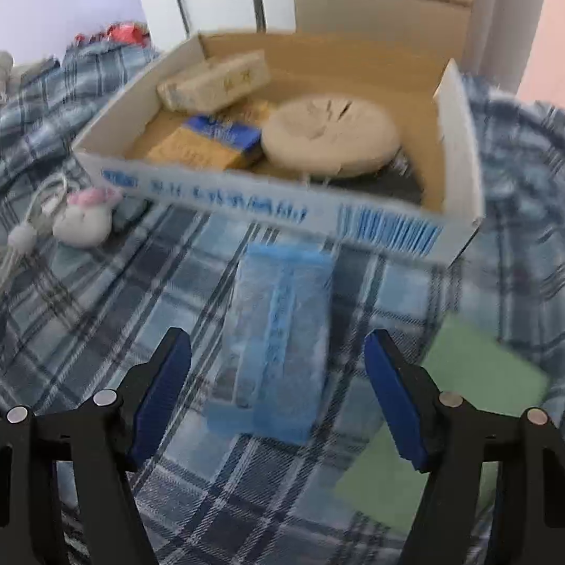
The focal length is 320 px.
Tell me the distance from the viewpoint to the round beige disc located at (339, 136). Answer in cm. The depth is 16.3 centimetres.
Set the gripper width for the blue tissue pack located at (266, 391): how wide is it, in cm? I'd estimate 4.2 centimetres.
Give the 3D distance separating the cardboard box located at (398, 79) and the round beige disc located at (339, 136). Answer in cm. Just about 13.9 centimetres.
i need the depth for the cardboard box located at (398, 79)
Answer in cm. It's 24.1 centimetres away.
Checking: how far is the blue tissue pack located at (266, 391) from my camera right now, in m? Roughly 0.108 metres from the viewpoint.
